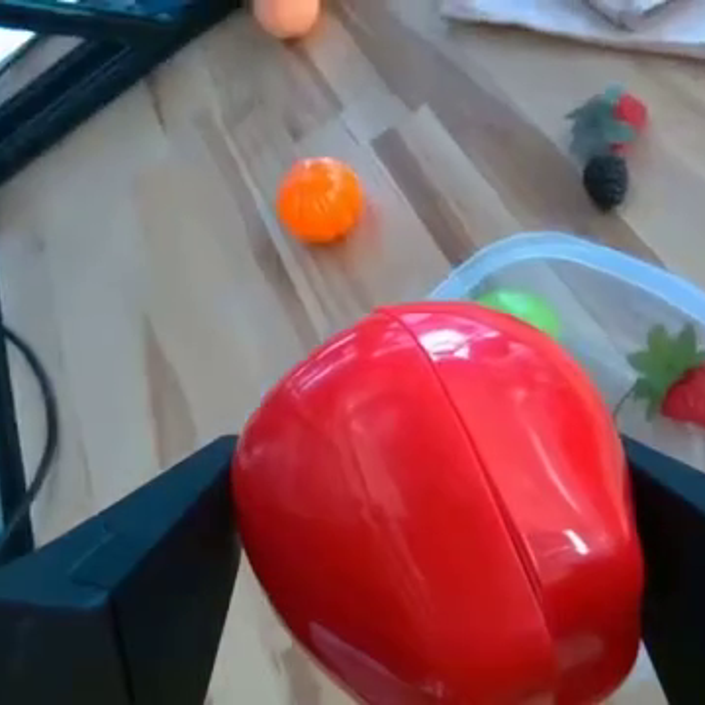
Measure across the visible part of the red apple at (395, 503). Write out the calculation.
True size ≈ 5.3 cm
Endpoints: (235, 503), (633, 503)
Size in the image = 633 − 235 = 398 px
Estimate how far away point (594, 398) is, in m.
0.089
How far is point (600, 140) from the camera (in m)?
0.332
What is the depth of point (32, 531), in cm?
39.9
